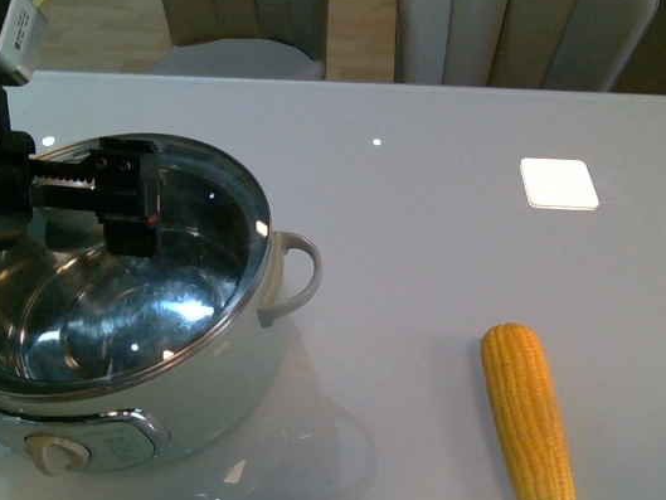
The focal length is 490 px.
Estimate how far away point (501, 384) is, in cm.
40.0
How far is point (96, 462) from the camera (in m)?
0.32
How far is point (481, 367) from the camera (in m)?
0.42
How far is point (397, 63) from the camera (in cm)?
108.6
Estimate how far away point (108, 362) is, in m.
0.36
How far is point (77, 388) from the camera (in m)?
0.28
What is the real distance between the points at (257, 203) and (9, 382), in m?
0.20
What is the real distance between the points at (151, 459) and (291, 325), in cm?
13.0
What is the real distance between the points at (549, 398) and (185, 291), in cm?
38.7
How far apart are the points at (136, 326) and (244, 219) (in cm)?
14.2
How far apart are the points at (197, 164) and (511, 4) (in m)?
0.97
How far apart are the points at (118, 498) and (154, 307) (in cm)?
15.7
